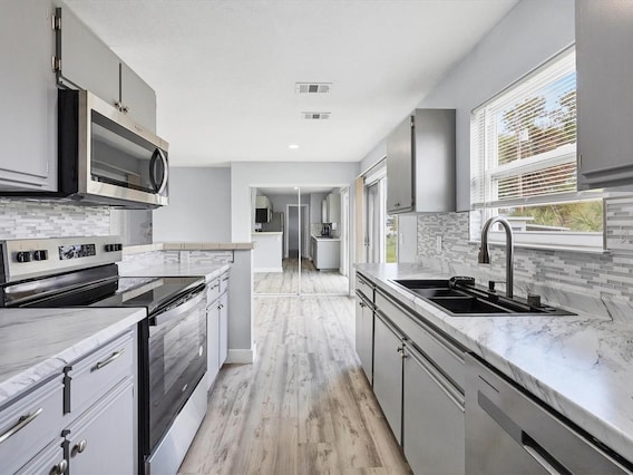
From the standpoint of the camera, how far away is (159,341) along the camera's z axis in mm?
1532

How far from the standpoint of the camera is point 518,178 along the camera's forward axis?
2.04 m

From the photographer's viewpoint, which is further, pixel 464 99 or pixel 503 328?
pixel 464 99

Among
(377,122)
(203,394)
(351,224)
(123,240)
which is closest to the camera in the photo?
(203,394)

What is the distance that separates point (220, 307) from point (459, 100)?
2.37 metres

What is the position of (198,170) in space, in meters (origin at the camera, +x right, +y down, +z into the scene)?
(-2.35, -1.34, 6.98)

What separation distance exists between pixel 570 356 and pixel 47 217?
7.30ft

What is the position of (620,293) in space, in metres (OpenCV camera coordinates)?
(1.07, 0.20, 1.29)

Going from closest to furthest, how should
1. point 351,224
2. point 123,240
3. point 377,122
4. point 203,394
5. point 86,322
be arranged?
point 86,322 → point 203,394 → point 123,240 → point 377,122 → point 351,224

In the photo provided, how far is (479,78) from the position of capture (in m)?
2.32

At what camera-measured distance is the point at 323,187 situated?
6.52 meters

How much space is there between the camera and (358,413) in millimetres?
2363

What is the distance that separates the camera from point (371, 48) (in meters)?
2.36

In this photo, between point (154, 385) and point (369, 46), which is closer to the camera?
point (154, 385)

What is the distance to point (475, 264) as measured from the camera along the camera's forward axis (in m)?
2.35

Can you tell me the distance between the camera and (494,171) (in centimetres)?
223

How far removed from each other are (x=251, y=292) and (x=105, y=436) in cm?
202

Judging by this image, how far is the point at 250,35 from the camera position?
2.19 metres

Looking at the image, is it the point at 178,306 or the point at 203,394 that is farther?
the point at 203,394

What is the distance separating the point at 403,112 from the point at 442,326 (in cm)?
295

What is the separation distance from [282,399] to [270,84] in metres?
2.47

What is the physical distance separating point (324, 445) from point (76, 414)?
1426mm

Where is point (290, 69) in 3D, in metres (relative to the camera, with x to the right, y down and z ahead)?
(-0.20, -1.27, 2.68)
